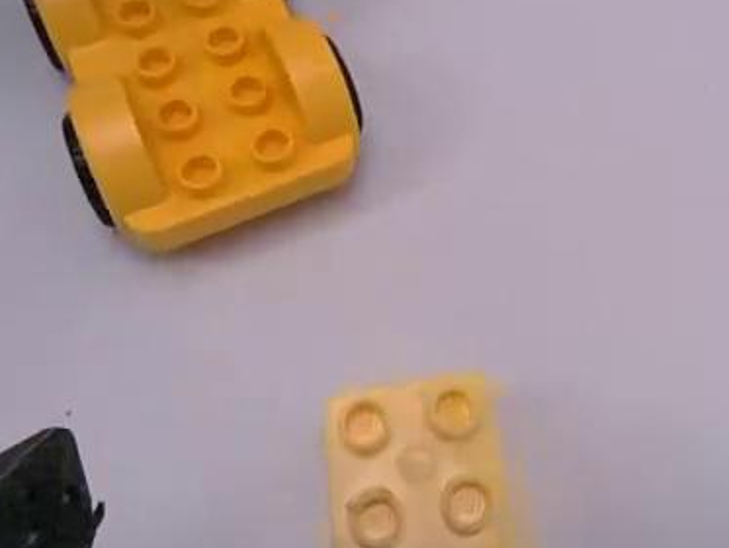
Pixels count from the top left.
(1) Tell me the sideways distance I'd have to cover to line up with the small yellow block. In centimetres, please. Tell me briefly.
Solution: For the small yellow block: 0.6 centimeters left.
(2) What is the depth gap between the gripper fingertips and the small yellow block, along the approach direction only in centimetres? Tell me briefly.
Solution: Something like 1.9 centimeters.
